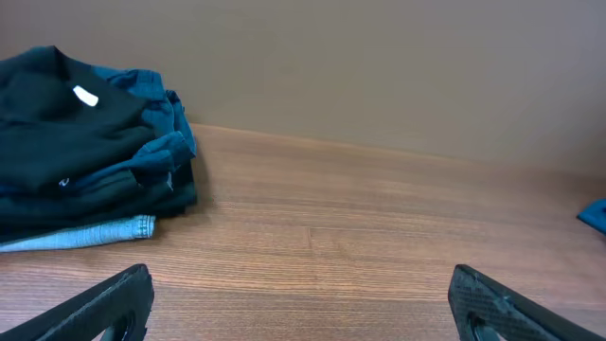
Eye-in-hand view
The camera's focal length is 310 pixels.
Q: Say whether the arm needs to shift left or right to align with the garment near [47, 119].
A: Left, no doubt.
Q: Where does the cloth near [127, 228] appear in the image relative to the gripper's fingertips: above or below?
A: In the image, the cloth near [127, 228] is above the gripper's fingertips.
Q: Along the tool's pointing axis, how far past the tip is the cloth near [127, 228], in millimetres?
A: I'd say 181 millimetres.
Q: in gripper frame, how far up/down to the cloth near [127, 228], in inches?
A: You'd move 4.6 inches down.
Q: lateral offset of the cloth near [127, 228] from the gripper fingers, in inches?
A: Around 7.0 inches left.
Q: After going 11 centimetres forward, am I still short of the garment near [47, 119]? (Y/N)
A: Y.
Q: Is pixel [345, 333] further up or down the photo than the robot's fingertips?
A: Pixel [345, 333] is further down in the photo.
